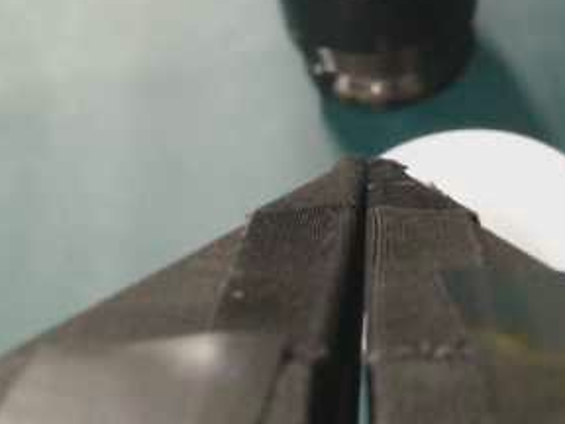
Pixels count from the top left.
Question: So which is further, the point at 16,0 or the point at 314,28?
A) the point at 16,0
B) the point at 314,28
Answer: A)

Question: So which is further, the point at 316,18 or the point at 222,103?
A) the point at 316,18
B) the point at 222,103
Answer: B)

Question: So which is further, the point at 275,142 or the point at 18,10?
A) the point at 275,142
B) the point at 18,10
Answer: B)

Question: distance from camera to the point at 505,36?
A) 95.9 centimeters
B) 203.0 centimeters
C) 45.3 centimeters
Answer: C)

Question: The point at 275,142 from the point at 314,28, distance?
A) 5.4 centimeters
B) 2.4 centimeters
Answer: A)

Question: If I drew a straight line from the point at 316,18 to the point at 505,36, how long would it be?
A) 8.8 centimeters
B) 14.6 centimeters
C) 5.4 centimeters
Answer: A)

